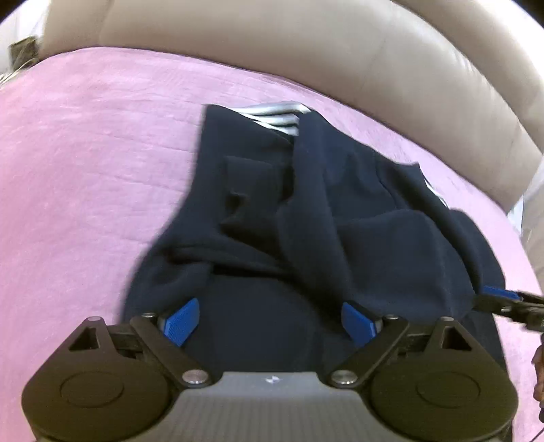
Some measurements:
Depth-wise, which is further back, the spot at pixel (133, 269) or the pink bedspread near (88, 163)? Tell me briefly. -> It's the pink bedspread near (88, 163).
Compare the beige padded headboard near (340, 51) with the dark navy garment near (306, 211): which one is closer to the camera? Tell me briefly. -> I'd say the dark navy garment.
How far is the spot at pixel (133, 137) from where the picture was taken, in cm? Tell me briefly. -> It's 26.9cm away.
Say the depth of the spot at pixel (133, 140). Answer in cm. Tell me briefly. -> Depth: 26.7cm.
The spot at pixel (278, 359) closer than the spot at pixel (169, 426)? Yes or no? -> no
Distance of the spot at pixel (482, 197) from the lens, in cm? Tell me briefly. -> 69.2cm or so.
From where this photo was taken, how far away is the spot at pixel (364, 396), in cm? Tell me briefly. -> It's about 5.3cm away.
